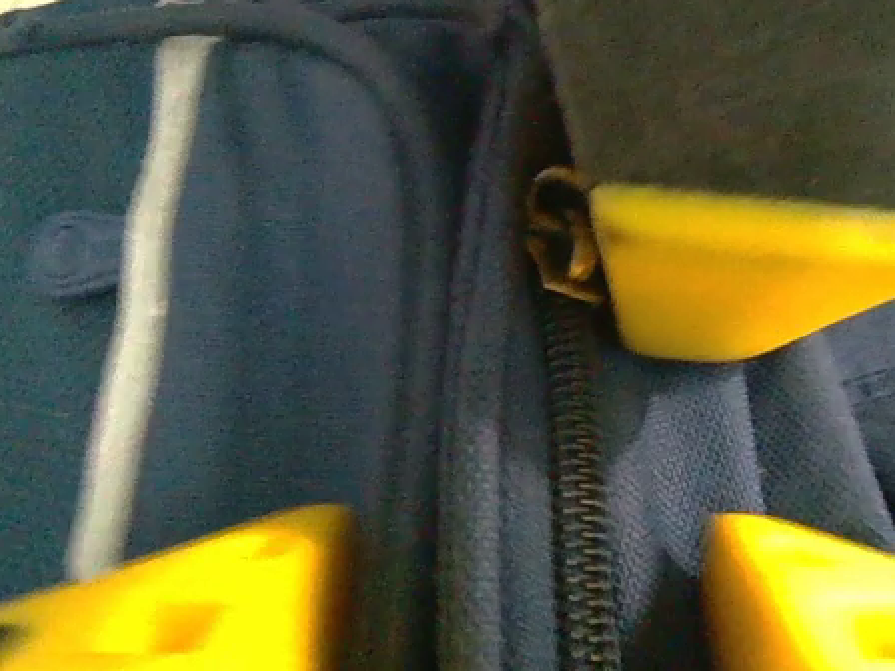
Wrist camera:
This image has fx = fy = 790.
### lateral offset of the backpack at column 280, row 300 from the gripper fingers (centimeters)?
3.9 cm to the left

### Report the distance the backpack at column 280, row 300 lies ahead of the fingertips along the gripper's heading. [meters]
0.036 m

